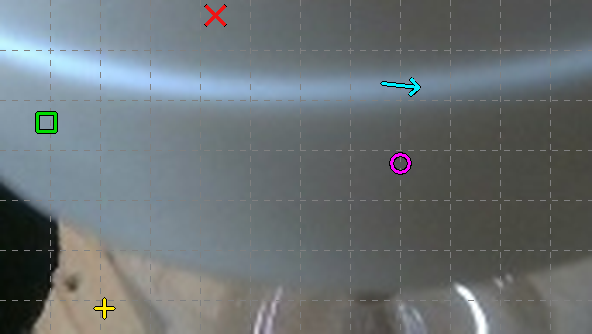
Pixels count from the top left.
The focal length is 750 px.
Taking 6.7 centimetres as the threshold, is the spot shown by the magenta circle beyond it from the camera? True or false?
False
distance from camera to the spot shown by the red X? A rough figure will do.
About 4 centimetres
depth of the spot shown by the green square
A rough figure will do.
About 5 centimetres
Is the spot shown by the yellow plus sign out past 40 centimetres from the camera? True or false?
False
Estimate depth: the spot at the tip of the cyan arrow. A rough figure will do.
About 4 centimetres
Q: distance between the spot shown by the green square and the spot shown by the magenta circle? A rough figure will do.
About 2 centimetres
